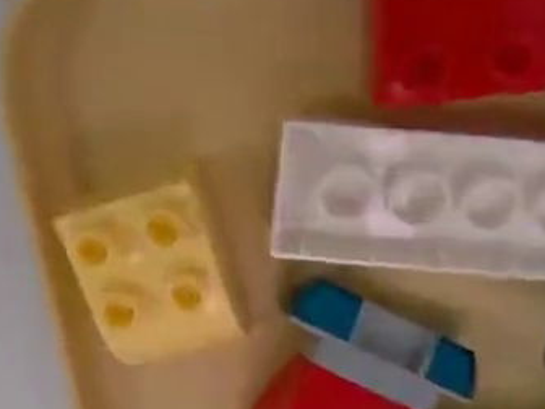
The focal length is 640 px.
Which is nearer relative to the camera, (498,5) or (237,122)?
(498,5)

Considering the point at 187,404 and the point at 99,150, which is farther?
the point at 187,404

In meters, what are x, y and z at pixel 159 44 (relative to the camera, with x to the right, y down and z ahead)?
(-0.026, -0.037, 0.146)

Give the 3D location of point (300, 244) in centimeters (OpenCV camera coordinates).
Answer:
(0.6, 0.9, 15.0)

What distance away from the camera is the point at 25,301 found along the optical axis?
0.545ft

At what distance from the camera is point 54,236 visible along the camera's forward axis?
0.152 metres

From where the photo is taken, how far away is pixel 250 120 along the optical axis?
6.01 inches

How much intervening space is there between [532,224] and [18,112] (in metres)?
0.122

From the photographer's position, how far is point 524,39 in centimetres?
13.1

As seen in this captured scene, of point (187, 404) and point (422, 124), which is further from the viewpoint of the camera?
point (187, 404)

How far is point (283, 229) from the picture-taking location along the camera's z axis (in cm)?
14.9

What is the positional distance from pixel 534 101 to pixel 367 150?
4.1 centimetres

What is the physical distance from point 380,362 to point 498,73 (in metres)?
0.070

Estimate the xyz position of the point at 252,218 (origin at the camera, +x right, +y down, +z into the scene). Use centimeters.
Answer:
(-0.5, 0.4, 16.0)

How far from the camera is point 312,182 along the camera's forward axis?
14.6cm

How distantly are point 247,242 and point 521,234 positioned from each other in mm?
65

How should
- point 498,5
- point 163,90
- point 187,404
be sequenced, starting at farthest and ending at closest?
point 187,404 > point 163,90 > point 498,5

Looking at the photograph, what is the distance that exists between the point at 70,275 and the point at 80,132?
3.6cm

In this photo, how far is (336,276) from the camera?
16.5 centimetres

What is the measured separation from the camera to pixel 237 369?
6.85 inches

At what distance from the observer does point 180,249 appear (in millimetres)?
142

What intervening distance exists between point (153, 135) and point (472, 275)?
88 millimetres

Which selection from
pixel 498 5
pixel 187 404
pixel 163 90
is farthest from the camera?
pixel 187 404
